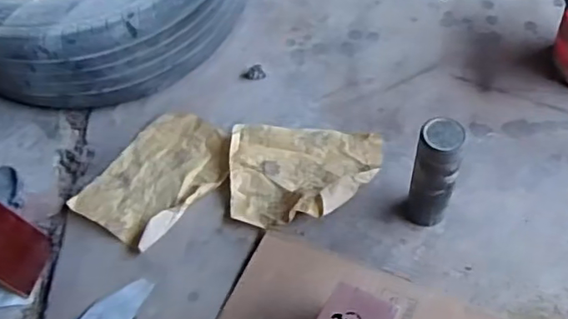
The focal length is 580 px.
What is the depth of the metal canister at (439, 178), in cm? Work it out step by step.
Edges: (445, 117), (424, 226)
Real span ~ 17.7 cm
Span in pixels = sqrt((445 - 424)**2 + (226 - 117)**2) = 111 px
Distance from the camera = focal length * real span / span in pixels = 580 * 17.7 / 111 = 92.5 cm
